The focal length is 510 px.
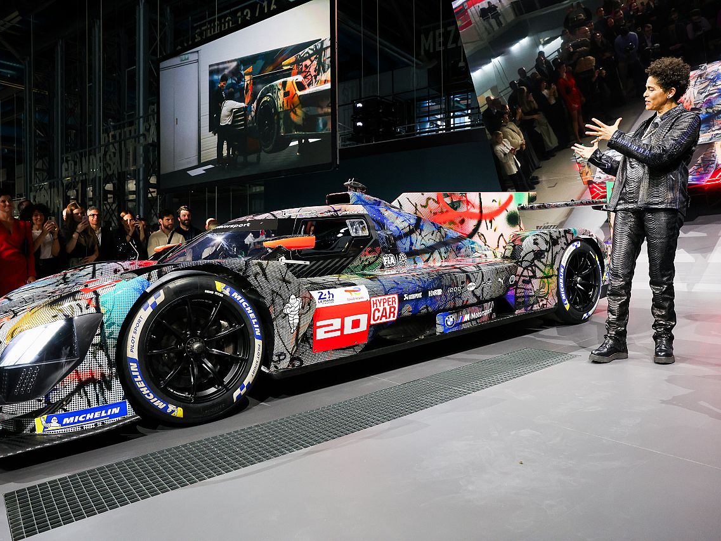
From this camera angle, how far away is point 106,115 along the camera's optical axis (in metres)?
11.8

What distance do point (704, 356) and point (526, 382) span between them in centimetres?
141

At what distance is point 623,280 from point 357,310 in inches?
68.1

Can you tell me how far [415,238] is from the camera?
3586mm

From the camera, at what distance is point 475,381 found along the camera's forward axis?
9.24ft

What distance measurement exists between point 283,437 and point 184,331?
0.65 meters

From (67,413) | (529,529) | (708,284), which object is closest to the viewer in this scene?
(529,529)

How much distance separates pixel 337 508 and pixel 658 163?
8.58 feet

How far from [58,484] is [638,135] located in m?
3.46

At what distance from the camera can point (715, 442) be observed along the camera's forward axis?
1929 millimetres

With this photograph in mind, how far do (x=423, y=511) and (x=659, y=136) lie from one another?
2.66 m

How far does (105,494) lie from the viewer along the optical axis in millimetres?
1636

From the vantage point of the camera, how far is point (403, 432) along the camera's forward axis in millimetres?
2096

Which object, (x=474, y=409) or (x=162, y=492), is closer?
(x=162, y=492)

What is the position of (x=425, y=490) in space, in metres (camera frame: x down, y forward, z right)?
(0.69, 1.59, 0.20)

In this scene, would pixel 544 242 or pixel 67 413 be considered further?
pixel 544 242

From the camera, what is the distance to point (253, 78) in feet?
24.1

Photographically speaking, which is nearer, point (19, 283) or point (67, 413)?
point (67, 413)

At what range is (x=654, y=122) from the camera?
3112 millimetres

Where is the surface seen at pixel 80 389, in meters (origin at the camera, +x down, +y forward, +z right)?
(0.45, 1.95, -1.07)

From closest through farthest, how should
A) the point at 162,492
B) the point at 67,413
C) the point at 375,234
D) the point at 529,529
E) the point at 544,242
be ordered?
1. the point at 529,529
2. the point at 162,492
3. the point at 67,413
4. the point at 375,234
5. the point at 544,242

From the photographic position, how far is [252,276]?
7.94ft

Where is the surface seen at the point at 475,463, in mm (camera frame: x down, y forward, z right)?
(672, 1776, 399)
